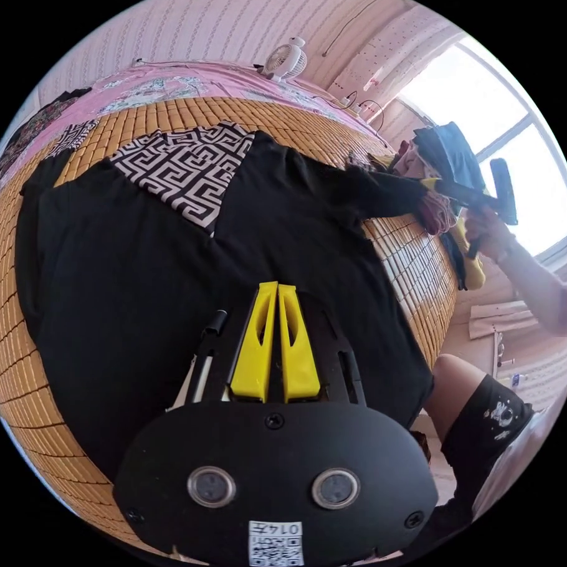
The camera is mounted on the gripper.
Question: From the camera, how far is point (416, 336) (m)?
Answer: Approx. 0.257 metres.

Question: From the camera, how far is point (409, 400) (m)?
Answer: Approx. 0.195 metres.

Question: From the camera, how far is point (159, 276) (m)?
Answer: Approx. 0.127 metres.

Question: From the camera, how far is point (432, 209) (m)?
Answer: Approx. 0.353 metres.

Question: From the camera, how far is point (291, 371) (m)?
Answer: Approx. 0.067 metres.

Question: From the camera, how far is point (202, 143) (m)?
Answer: Approx. 0.187 metres.

